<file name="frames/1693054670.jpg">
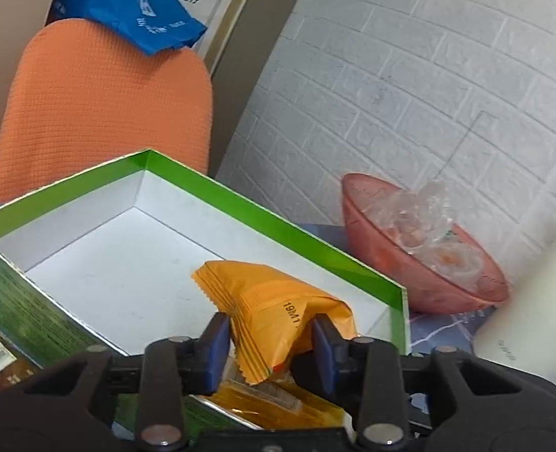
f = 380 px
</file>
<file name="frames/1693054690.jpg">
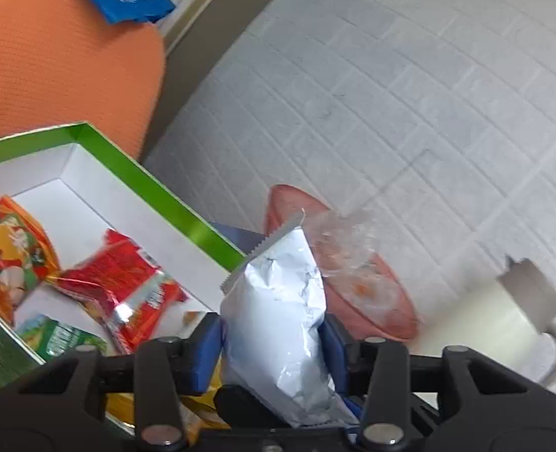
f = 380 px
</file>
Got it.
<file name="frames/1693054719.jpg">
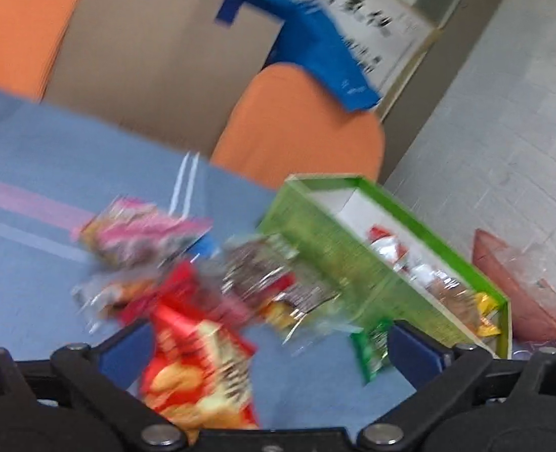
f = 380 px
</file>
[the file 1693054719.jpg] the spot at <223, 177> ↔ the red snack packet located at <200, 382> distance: 12.4 in
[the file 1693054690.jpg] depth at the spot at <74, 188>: 12.7 in
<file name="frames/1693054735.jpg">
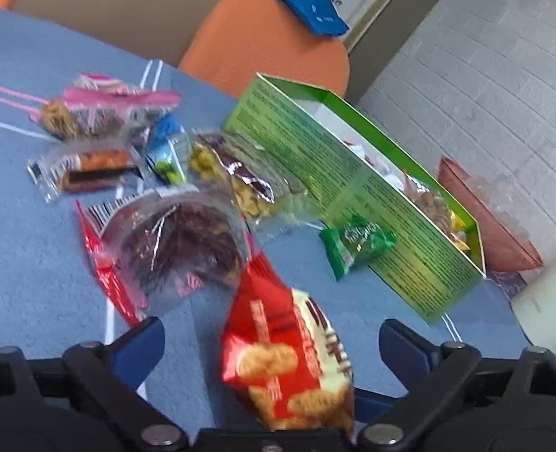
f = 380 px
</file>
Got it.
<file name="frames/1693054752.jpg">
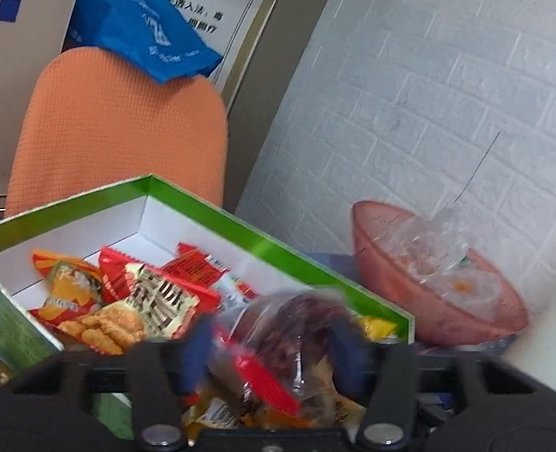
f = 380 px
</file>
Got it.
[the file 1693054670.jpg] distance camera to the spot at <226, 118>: 40.8 in
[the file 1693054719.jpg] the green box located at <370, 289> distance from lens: 12.8 in
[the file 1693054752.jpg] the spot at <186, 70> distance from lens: 22.1 in
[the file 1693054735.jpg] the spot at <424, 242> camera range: 11.7 in
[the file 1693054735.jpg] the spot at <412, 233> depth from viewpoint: 11.9 in
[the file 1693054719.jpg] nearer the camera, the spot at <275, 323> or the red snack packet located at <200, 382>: The red snack packet located at <200, 382>
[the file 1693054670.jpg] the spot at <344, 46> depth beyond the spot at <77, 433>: 27.7 in
